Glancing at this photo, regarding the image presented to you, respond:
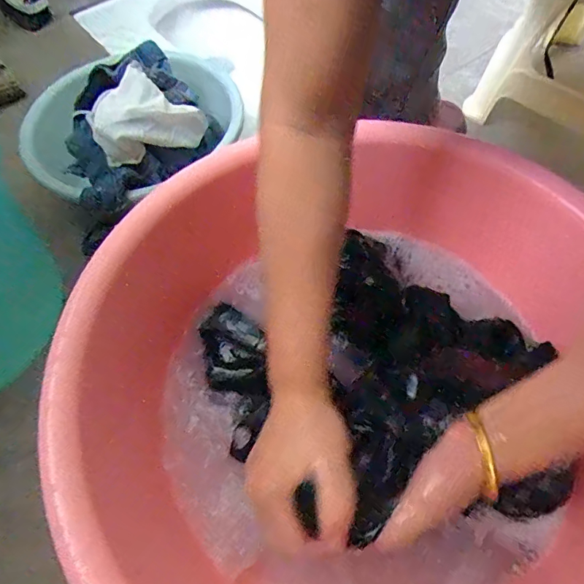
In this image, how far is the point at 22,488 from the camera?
1.588ft

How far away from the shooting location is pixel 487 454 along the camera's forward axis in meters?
0.277

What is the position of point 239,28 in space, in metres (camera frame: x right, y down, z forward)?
(-0.128, -0.647, 1.072)

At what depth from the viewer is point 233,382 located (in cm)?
44.2

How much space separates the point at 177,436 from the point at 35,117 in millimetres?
453

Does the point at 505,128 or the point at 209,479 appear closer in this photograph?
the point at 209,479

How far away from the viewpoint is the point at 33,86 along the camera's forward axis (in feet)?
2.645

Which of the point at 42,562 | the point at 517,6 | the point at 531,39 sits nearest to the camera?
the point at 42,562

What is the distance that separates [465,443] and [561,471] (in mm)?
148

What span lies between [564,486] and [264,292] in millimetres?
327

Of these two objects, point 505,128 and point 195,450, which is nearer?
point 195,450

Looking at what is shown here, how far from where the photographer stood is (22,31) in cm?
84.2

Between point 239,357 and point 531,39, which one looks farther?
point 531,39

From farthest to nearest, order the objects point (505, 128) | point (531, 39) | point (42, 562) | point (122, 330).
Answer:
1. point (505, 128)
2. point (531, 39)
3. point (42, 562)
4. point (122, 330)

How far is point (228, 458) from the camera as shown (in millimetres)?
415

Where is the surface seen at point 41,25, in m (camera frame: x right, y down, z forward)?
(-0.494, -0.524, 0.861)

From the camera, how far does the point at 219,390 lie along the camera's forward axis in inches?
17.36

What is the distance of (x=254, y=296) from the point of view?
1.608ft

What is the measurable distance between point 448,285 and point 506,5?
0.716 m

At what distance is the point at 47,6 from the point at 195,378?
0.908m

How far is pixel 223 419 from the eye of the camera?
0.428 metres

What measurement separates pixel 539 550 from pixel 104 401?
0.372 metres

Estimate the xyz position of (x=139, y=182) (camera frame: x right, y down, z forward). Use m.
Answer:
(-0.173, -0.124, 0.499)
